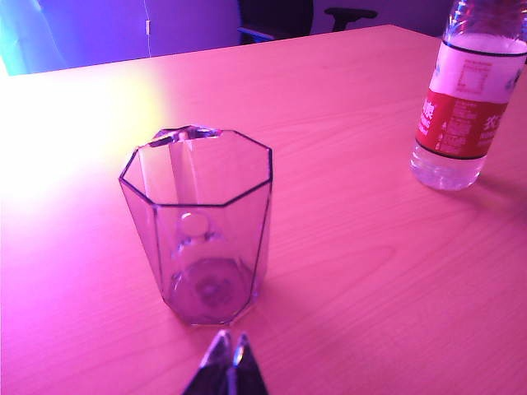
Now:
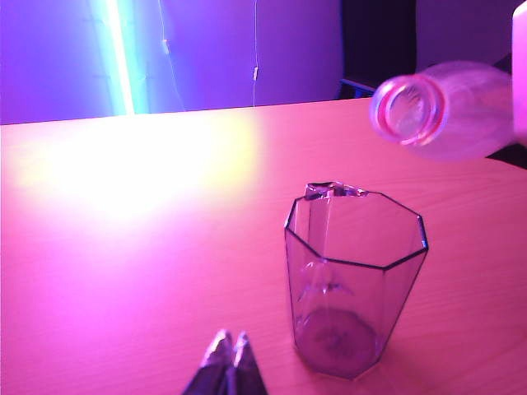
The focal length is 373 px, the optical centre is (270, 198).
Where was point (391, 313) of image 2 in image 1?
[249, 252]
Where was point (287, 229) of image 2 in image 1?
[122, 179]
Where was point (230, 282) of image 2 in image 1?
[99, 249]
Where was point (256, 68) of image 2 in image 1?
[148, 21]
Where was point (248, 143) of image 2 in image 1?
[125, 98]
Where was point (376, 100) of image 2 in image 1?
moved
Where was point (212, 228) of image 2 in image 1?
[79, 194]
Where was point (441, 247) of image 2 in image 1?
[321, 183]
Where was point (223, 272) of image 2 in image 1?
[92, 240]
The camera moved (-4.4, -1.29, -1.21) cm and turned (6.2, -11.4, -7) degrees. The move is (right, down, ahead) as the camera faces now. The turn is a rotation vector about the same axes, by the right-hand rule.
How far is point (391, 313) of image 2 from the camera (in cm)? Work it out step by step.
In image 1: (249, 252)
Lens distortion: small
Corrected for the turn = (249, 252) rotated by (-6.2, 11.4, 7) degrees = (315, 296)
Parallax in x = 315 - 391 = -76 px
Pixels from centre = 315 - 270 = 45 px
Depth = (focal length × move right - pixels from centre × move ahead) / parallax = (373 × (-4.4) - 45 × (-1.21)) / (-76) = (-1641.2 - (-54.45)) / (-76) = -1586.75 / (-76) = 20.9 cm
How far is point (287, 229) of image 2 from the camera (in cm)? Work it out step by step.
In image 1: (122, 179)
Lens distortion: small
Corrected for the turn = (122, 179) rotated by (-6.2, 11.4, 7) degrees = (203, 207)
Parallax in x = 203 - 287 = -84 px
Pixels from centre = 203 - 270 = -67 px
Depth = (focal length × move right - pixels from centre × move ahead) / parallax = (373 × (-4.4) - (-67) × (-1.21)) / (-84) = (-1641.2 - 81.07) / (-84) = -1722.27 / (-84) = 20.5 cm
